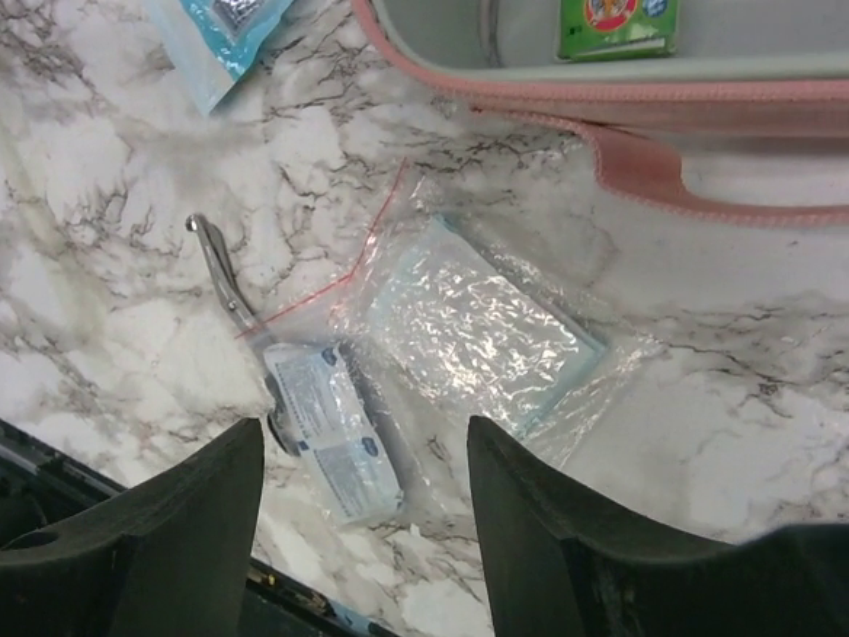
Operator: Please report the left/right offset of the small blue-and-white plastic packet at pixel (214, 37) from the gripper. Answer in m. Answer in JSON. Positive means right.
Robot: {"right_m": -0.074}
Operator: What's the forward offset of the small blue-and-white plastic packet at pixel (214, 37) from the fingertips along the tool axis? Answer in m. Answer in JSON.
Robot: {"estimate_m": 0.206}
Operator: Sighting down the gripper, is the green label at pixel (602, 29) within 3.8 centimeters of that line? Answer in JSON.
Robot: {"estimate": false}
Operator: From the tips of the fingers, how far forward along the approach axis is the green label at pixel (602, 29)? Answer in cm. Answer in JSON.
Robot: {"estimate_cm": 10.1}
